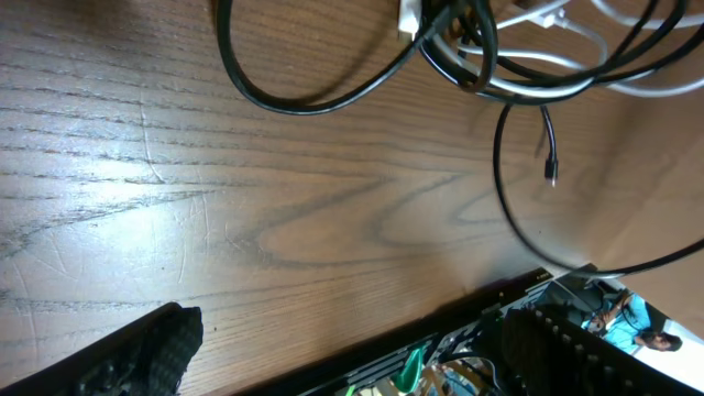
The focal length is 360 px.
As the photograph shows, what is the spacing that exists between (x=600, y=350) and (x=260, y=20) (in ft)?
0.484

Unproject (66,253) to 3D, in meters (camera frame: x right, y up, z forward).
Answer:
(-0.120, -0.023, 0.148)

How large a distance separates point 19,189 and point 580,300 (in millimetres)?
3676

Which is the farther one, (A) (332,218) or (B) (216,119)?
(A) (332,218)

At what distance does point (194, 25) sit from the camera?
127 millimetres

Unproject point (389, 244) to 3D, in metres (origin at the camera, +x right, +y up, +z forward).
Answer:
(0.028, -0.037, 0.287)

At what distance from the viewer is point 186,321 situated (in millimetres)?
99

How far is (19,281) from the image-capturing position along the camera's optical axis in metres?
0.144

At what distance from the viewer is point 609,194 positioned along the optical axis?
0.572 meters

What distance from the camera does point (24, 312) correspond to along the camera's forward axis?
152 millimetres

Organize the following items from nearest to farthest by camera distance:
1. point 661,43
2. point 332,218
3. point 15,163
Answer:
point 15,163, point 332,218, point 661,43

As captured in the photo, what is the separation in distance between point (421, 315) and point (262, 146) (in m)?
0.317

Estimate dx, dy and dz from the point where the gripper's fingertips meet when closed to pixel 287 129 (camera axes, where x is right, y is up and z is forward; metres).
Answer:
(-0.031, 0.067, 0.078)

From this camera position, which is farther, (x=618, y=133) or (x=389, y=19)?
(x=618, y=133)

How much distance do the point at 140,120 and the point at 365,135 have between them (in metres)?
0.112

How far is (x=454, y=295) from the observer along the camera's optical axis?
44.0 cm

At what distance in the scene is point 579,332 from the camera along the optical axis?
0.076 metres

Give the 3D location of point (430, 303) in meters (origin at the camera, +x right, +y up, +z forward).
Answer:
(0.087, -0.120, 0.410)

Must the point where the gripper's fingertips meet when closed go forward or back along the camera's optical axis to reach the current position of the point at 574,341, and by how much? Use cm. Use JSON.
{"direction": "back", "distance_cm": 2.0}

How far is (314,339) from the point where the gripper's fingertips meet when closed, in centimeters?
23.2

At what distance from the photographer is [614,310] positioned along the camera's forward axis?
9.893 feet

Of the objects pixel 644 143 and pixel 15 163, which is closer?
pixel 15 163

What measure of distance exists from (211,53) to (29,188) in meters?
0.082

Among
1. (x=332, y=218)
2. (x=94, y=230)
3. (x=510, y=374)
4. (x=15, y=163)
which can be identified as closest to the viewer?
(x=15, y=163)

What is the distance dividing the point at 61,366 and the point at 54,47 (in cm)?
9.9

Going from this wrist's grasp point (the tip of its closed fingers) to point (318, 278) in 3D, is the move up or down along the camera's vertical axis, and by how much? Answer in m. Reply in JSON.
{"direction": "down", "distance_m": 0.024}

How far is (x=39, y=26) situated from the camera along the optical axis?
0.346 ft
